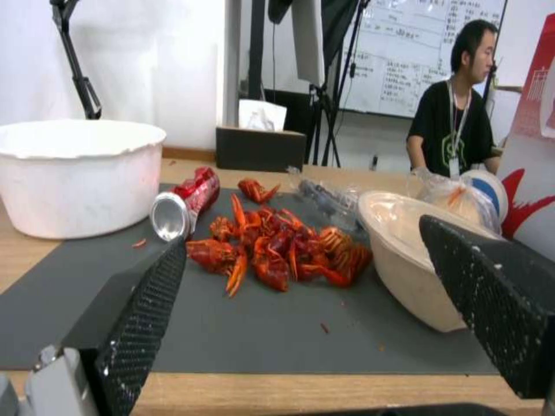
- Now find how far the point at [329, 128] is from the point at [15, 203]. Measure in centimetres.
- Close to 192.8 cm.
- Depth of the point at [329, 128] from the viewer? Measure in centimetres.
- Around 207.9 cm.
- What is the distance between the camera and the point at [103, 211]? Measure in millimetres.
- That's 369 mm.
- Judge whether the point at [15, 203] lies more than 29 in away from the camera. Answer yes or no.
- No
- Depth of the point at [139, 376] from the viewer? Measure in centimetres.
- It's about 8.3 cm away.
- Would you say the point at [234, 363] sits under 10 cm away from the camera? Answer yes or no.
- No
